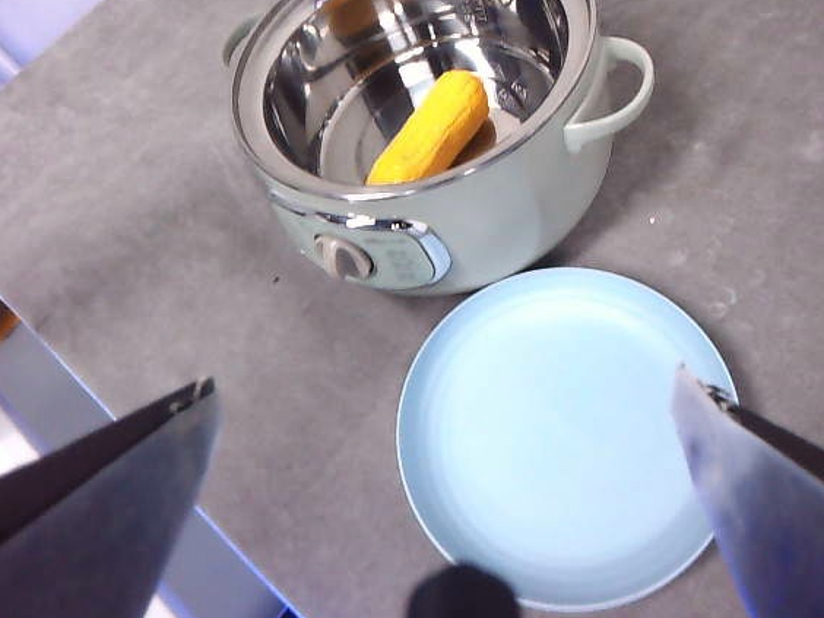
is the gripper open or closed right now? it's open, with a wide gap between the fingers.
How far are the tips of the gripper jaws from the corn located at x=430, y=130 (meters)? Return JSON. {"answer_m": 0.330}
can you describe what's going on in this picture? a pale green pot with a knob on the front sits on a grey surface, with a yellow corn-like item inside it. a light blue plate with nothing on it is next to the pot. two gripper fingers reach in from the left and right edges.
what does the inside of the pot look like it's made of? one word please metal
